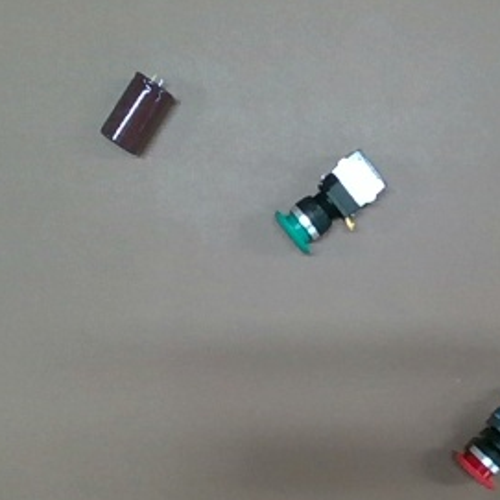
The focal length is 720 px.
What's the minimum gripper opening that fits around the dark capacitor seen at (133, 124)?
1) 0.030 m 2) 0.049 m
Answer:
1
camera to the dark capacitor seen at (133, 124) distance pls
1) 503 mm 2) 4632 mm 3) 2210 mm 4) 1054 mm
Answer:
1
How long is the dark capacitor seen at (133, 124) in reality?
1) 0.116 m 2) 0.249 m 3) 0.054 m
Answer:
3
